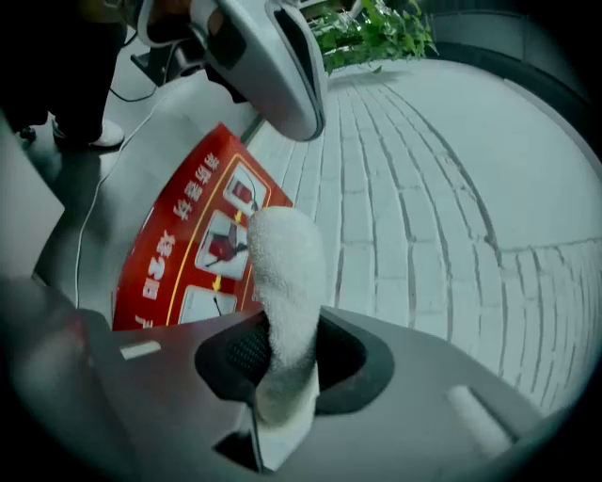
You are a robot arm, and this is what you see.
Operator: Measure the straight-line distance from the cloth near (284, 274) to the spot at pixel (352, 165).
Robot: Around 377 mm
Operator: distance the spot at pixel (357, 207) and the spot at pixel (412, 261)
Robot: Around 151 mm
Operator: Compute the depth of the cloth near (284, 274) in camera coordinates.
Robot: Around 78 mm
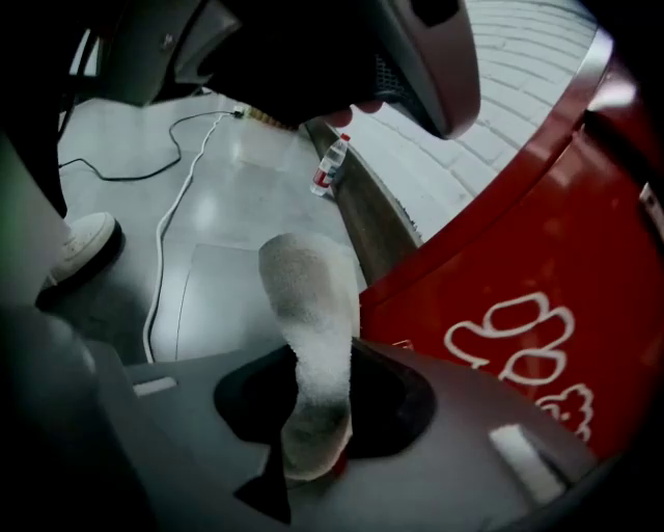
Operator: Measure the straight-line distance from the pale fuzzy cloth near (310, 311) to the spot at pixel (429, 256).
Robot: Around 75 mm
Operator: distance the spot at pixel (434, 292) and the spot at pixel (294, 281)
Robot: Around 79 mm
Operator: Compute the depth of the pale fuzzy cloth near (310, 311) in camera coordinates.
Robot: Around 82 mm
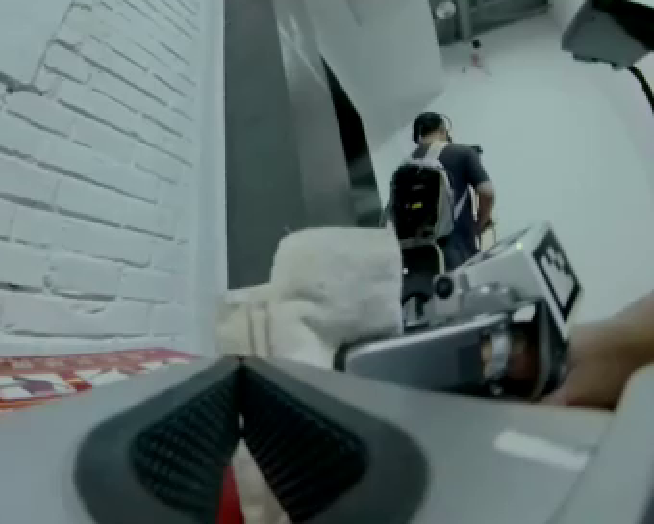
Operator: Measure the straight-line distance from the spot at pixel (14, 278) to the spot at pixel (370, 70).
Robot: Around 4084 mm
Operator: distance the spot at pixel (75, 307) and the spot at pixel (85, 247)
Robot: Around 95 mm
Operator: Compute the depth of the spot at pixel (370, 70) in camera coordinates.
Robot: Around 3346 mm
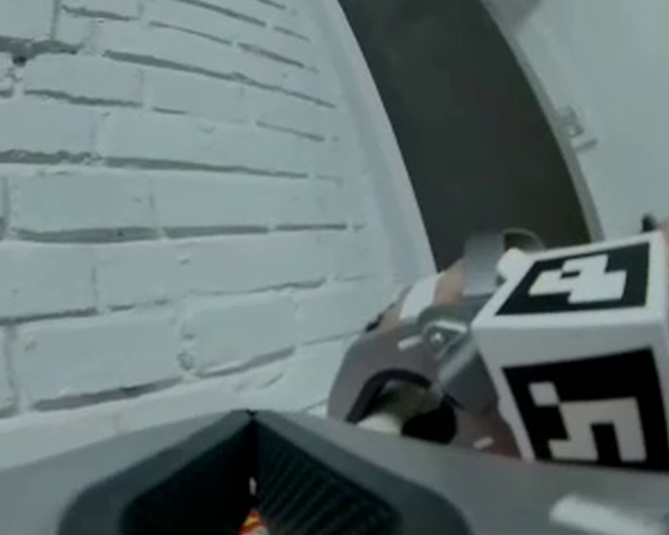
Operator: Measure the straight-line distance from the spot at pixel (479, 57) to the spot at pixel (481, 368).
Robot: Around 451 mm
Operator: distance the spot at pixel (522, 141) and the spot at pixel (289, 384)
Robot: Around 389 mm
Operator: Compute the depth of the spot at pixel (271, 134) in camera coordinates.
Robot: Around 375 mm
